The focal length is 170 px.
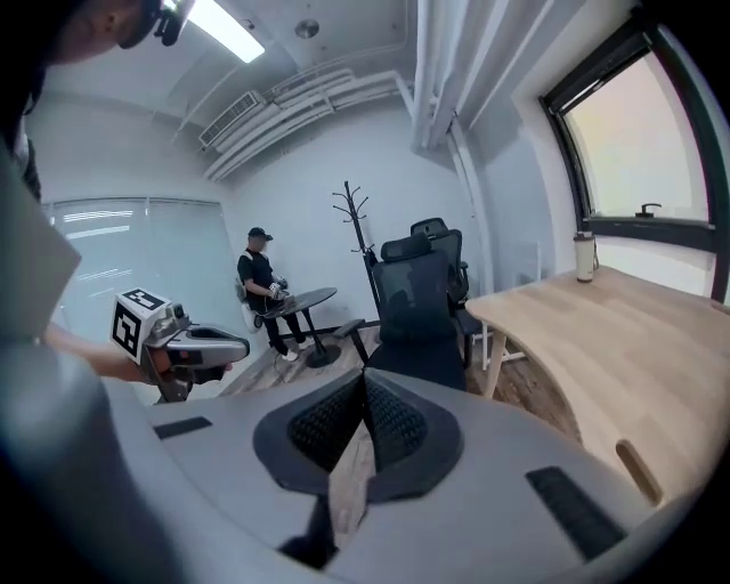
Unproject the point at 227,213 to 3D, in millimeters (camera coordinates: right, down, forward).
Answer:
(-2188, -1140, 2166)

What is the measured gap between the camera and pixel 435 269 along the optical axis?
3.401 ft

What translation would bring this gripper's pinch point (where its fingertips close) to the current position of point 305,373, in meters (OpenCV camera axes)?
(-0.638, 0.856, 1.530)

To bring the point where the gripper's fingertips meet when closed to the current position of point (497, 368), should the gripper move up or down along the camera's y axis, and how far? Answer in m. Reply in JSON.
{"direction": "down", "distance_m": 0.284}

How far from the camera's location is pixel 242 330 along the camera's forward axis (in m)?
2.067

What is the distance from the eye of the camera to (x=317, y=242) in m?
2.110

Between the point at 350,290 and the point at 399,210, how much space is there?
114.4 cm

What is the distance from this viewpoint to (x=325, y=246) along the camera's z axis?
6.919ft

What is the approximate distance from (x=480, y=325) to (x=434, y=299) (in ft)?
1.516

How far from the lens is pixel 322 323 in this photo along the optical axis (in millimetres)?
2481

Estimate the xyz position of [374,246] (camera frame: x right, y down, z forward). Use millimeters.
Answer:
(88, -457, 1965)

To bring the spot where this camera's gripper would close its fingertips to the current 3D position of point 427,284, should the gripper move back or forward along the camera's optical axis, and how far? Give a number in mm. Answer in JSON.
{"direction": "forward", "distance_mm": 933}

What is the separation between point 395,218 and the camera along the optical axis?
6.145ft

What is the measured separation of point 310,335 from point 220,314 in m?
1.261

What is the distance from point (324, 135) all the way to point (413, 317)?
92.50 inches

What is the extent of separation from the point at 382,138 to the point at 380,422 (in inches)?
94.18

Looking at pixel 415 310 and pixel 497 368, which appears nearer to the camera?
pixel 497 368

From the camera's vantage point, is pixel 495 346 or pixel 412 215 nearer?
pixel 495 346

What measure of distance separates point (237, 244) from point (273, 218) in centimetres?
79.9

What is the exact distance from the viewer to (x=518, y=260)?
3.400 ft

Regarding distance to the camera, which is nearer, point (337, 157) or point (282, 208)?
point (337, 157)

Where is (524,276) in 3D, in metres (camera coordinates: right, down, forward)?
(1.136, -0.071, 0.998)

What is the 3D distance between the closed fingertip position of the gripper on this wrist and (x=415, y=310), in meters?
0.990

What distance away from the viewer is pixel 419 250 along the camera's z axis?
43.79 inches

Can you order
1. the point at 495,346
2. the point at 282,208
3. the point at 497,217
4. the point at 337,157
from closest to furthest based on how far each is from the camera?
the point at 495,346
the point at 497,217
the point at 337,157
the point at 282,208

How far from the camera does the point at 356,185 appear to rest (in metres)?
1.850

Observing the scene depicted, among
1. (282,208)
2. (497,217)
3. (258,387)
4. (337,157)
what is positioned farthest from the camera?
(282,208)
